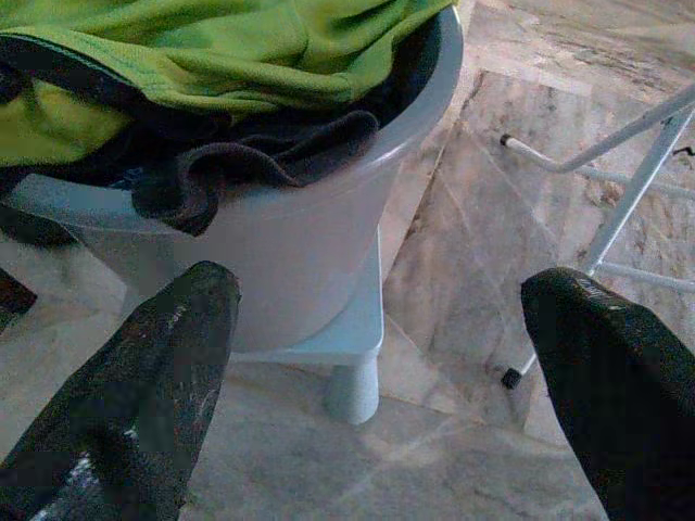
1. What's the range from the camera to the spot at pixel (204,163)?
Roughly 142mm.
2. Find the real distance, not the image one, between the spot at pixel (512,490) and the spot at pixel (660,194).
Roughly 734mm.
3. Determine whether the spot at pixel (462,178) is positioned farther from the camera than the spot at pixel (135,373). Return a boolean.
True
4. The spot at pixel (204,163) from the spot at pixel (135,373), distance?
Roughly 95mm.
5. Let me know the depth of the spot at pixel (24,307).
Roughly 746mm.
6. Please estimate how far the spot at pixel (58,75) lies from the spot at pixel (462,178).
Roughly 881mm.
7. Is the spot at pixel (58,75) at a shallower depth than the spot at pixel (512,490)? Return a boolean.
True
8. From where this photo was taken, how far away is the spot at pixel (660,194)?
Roughly 974mm.
